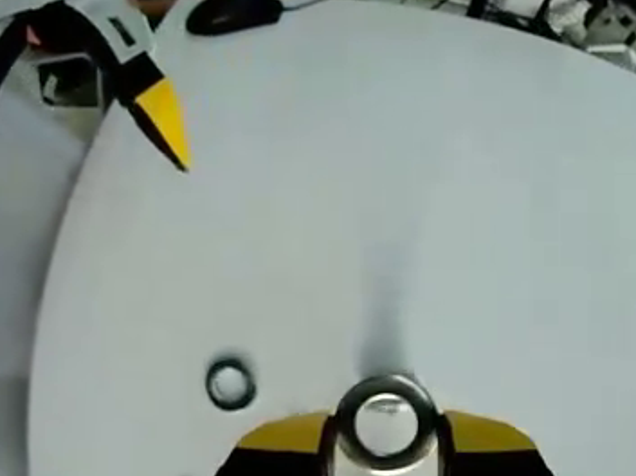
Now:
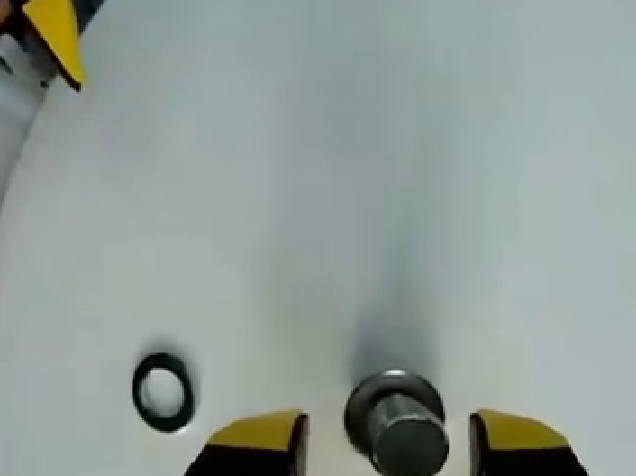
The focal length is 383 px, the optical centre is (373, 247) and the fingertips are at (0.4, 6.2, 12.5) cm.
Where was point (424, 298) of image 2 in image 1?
[406, 320]
